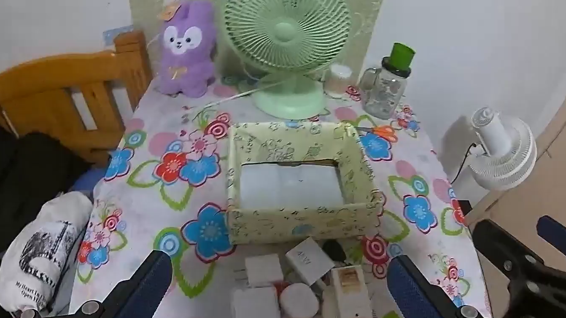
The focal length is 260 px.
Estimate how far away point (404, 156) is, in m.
0.517
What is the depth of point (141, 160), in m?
0.436
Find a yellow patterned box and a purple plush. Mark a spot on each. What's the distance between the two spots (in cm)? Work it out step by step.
Yellow patterned box: at (254, 142), depth ≈ 40.1 cm
Purple plush: at (189, 33), depth ≈ 46.4 cm
Gap across the image ≈ 29.2 cm
Depth gap = 46.4 - 40.1 = 6.3 cm
Distance = √(gap across the image² + depth gap²) = √(29.2² + 6.3²) = 29.9 cm
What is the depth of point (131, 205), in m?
0.378
